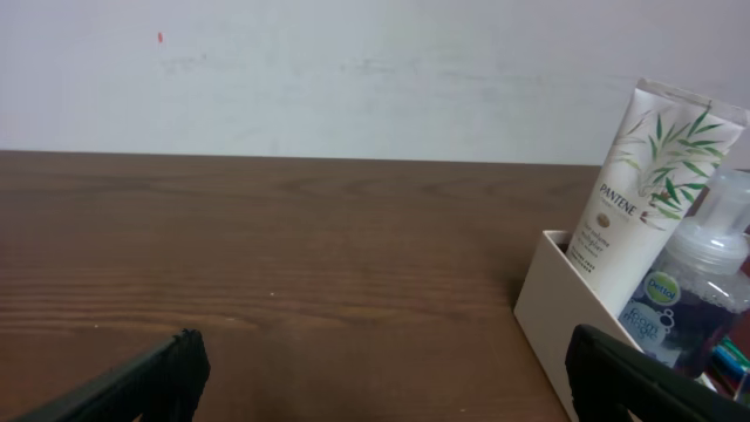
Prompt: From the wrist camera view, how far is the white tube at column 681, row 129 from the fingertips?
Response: 22.4 centimetres.

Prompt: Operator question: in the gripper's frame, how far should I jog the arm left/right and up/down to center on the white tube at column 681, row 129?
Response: Right 17.2 centimetres / up 2.1 centimetres.

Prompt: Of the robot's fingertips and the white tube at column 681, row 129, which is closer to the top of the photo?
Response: The white tube at column 681, row 129.

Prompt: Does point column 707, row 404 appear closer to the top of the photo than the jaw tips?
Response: No.

